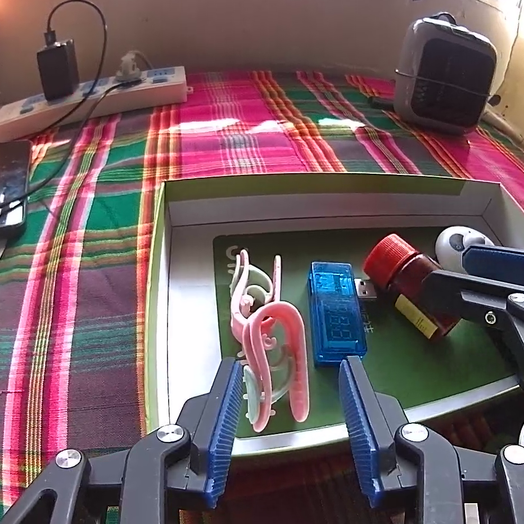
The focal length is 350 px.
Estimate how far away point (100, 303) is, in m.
0.165
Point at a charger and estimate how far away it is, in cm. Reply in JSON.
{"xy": [58, 69], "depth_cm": 27.0}
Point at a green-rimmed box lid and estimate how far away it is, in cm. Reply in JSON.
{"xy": [317, 185], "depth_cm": 20.3}
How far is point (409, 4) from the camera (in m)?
0.400
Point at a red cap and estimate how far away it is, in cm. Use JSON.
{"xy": [391, 259], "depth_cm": 17.3}
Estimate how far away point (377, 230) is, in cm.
22.1
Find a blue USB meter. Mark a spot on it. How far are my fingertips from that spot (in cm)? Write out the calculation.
Where the fingertips would meet: pixel (287, 367), depth ≈ 13.1 cm
Blue USB meter: pixel (337, 315), depth ≈ 15.8 cm
Ahead = object depth - fingertip depth = 15.8 - 13.1 = 2.7 cm
Right of the fingertips ≈ 2.3 cm
Down from the fingertips ≈ -1.7 cm
Distance = √(ahead² + right² + down²) = √(2.7² + 2.3² + (-1.7)²) = 3.9 cm
